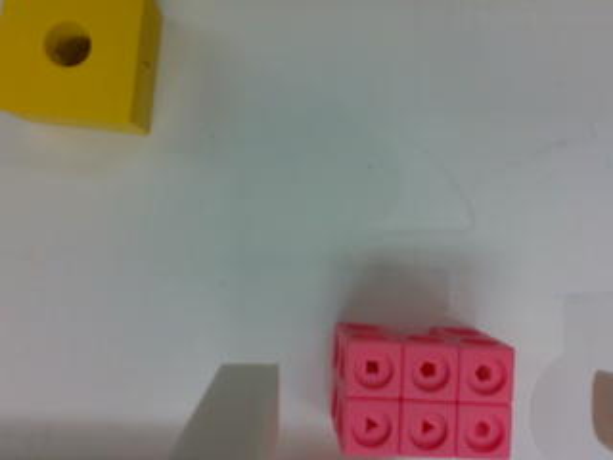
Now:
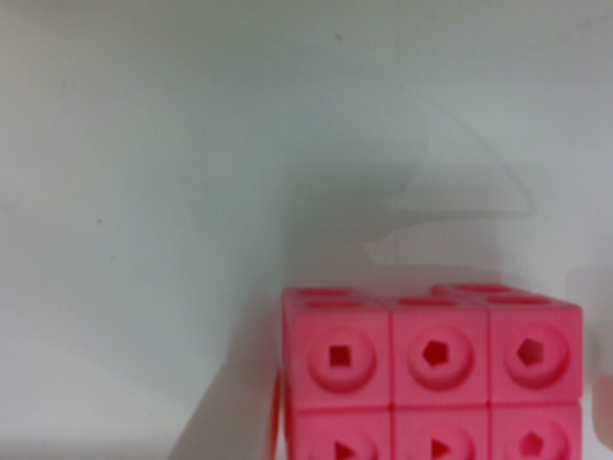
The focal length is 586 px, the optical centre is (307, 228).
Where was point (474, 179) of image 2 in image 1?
[461, 260]
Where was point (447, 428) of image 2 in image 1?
[432, 414]
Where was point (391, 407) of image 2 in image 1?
[400, 399]
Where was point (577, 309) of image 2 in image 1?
[512, 350]
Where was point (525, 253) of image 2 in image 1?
[493, 311]
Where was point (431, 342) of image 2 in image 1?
[426, 362]
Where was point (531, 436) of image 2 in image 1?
[482, 423]
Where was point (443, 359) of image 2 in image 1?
[432, 373]
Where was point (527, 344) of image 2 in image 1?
[482, 367]
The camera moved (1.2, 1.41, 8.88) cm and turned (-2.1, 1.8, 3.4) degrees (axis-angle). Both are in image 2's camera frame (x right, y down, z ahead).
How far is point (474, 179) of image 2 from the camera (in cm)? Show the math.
In image 1: (461, 260)
Lens distortion: small
With the camera's turn undone = (461, 260) rotated by (2.1, -1.8, -3.4) degrees = (442, 230)
Parallax in y = 230 − 179 = 51 px
Pixels from centre = 230 − 228 = 2 px
Depth = (focal length × move down − pixels from centre × move ahead) ÷ parallax = (586 × 1.41 − 2 × 8.88) ÷ 51 = (826.26 − 17.76) ÷ 51 = 808.5 ÷ 51 = 15.9 cm
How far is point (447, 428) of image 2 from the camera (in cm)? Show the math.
In image 1: (432, 414)
Lens distortion: small
With the camera's turn undone = (432, 414) rotated by (2.1, -1.8, -3.4) degrees = (422, 382)
Parallax in y = 382 − 428 = -46 px
Pixels from centre = 382 − 228 = 154 px
Depth = (focal length × move down − pixels from centre × move ahead) ÷ parallax = (586 × 1.41 − 154 × 8.88) ÷ (-46) = (826.26 − 1367.52) ÷ (-46) = -541.26 ÷ (-46) = 11.8 cm
